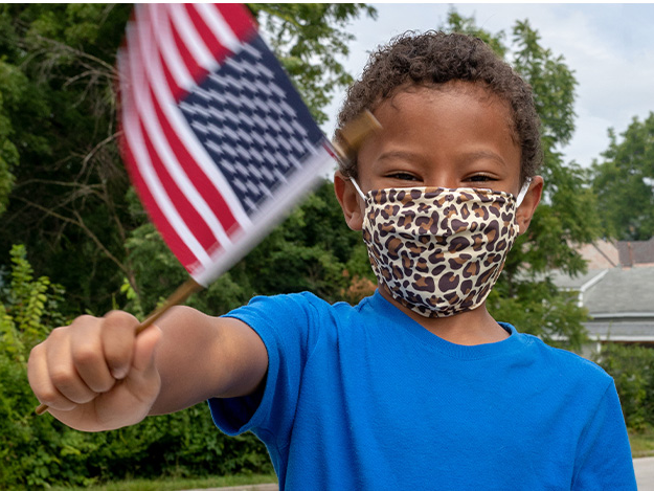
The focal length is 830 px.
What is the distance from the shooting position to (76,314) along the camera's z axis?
15088 millimetres

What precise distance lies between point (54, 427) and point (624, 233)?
62.1 m

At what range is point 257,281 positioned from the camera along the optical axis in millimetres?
16302

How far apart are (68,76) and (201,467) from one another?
10.4 metres

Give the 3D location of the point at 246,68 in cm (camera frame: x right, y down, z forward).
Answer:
(-12, -26, 121)

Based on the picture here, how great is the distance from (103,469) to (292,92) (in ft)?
30.8

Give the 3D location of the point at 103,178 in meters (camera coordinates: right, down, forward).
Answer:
(-4.30, -1.29, 15.94)

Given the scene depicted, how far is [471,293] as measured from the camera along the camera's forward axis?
1.83m

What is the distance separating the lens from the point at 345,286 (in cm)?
1557

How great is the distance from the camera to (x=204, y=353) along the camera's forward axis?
1325 mm

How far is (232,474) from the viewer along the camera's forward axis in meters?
10.7

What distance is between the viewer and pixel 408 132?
174cm

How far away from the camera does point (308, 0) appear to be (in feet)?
50.0

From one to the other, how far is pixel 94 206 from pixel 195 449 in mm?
9265

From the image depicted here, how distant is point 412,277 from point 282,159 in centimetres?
66

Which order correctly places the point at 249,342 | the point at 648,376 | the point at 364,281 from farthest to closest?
the point at 648,376
the point at 364,281
the point at 249,342

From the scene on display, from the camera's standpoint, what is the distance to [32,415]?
8.95 meters

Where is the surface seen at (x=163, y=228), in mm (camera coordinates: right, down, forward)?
(-219, -22, 1115)

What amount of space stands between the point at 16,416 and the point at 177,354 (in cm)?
834

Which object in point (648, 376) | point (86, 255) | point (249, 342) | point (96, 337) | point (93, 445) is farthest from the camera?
point (648, 376)

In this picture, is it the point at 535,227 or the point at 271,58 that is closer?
the point at 271,58

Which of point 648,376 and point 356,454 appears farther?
point 648,376

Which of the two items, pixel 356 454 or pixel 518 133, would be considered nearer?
pixel 356 454
